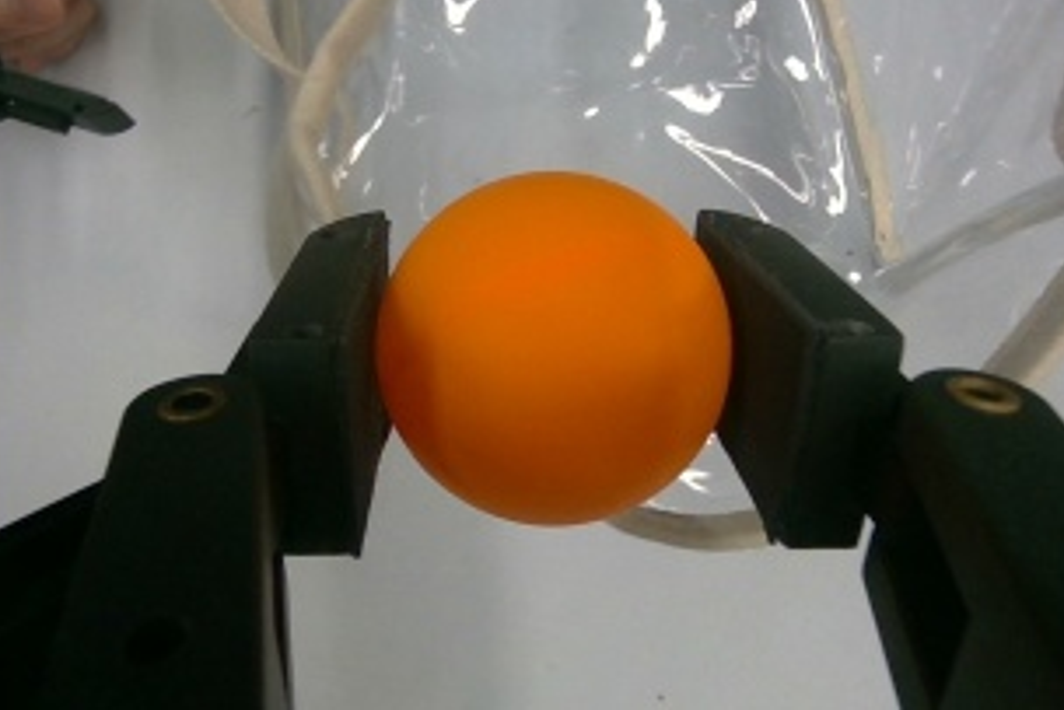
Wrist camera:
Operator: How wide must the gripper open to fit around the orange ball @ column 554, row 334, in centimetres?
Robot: Best guess: 4.3 cm.
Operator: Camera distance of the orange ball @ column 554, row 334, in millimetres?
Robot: 86 mm, roughly.
